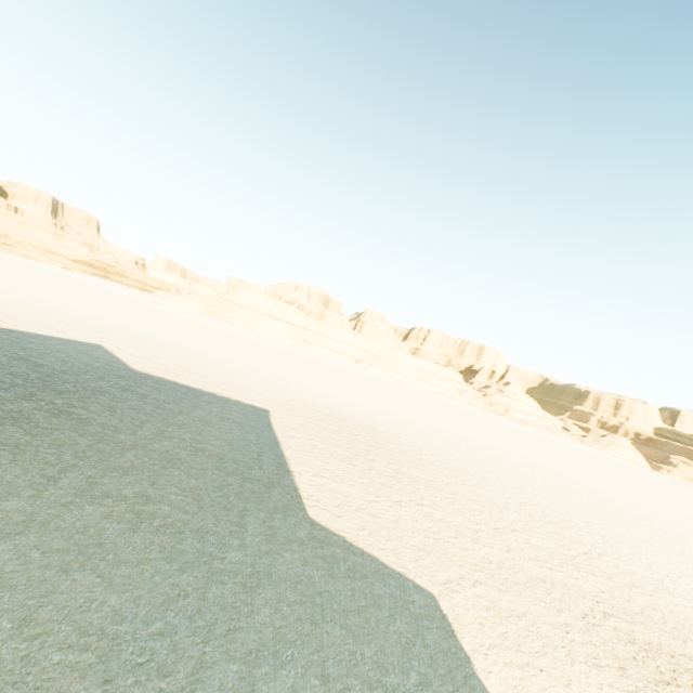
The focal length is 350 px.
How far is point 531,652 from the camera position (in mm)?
6434

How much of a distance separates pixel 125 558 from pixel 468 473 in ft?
54.6

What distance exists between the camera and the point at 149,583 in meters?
5.14

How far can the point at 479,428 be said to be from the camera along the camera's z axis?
43719 mm

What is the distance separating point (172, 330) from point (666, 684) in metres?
39.2

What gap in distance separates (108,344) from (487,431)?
133 feet

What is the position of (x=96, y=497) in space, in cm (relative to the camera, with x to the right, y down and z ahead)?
(-476, 288, 661)

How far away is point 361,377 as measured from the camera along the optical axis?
62.1 m

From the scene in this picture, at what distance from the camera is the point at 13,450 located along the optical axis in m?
7.16

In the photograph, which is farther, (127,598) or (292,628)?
(292,628)

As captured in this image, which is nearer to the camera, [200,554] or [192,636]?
[192,636]

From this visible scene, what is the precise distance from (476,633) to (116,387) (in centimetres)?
1355

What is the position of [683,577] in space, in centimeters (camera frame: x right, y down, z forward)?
(1317, 903, 1353)

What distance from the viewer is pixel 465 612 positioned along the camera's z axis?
22.7 feet

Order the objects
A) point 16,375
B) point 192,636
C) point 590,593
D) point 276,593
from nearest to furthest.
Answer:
point 192,636 → point 276,593 → point 590,593 → point 16,375

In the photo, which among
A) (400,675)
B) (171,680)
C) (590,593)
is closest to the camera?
(171,680)

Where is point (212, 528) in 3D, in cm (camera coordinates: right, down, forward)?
(-264, 360, 684)

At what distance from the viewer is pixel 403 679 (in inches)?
196

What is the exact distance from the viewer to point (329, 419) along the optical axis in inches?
785

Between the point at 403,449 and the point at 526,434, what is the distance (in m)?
51.3

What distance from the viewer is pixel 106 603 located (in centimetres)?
460

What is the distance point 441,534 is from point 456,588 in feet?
8.01

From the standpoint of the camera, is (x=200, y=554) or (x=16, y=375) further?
(x=16, y=375)
